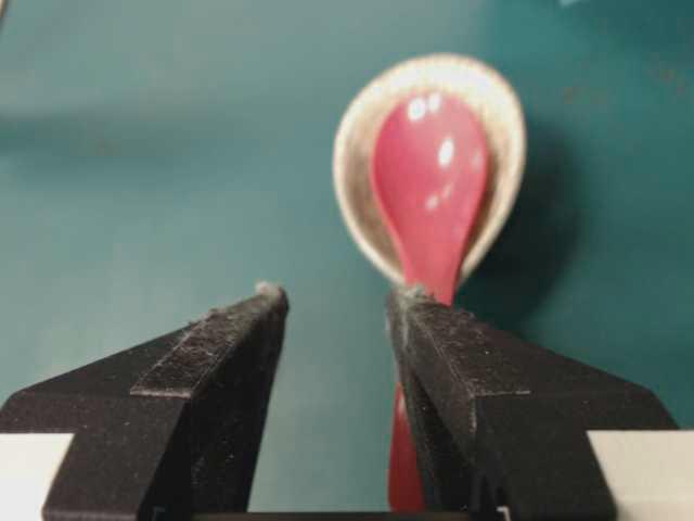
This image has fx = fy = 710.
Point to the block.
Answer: I can't tell, because I don't see any block.
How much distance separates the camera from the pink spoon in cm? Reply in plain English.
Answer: The pink spoon sits about 24.0 cm away.
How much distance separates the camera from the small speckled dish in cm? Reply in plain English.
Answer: The depth is 24.8 cm.
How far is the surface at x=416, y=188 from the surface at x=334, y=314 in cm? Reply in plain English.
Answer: Close to 5.2 cm.
